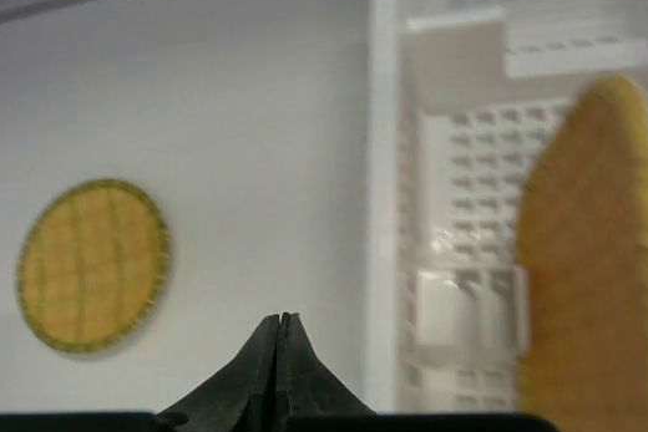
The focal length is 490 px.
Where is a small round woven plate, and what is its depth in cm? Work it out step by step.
Position in the image: (94, 265)
Opposite edges: (29, 329), (155, 204)
Span in the image = √((155 − 29)² + (329 − 204)²) = 177 px
True span ≈ 17.8 cm
Distance from the camera = focal length × true span ÷ span in the image = 490 × 17.8 ÷ 177 = 49.3 cm
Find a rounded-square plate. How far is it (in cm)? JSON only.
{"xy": [597, 284], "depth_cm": 22.0}
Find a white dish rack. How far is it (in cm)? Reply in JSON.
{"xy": [383, 148], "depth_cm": 29.1}
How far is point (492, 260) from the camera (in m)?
0.385
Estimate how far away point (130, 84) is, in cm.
55.2
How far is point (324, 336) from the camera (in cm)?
41.8
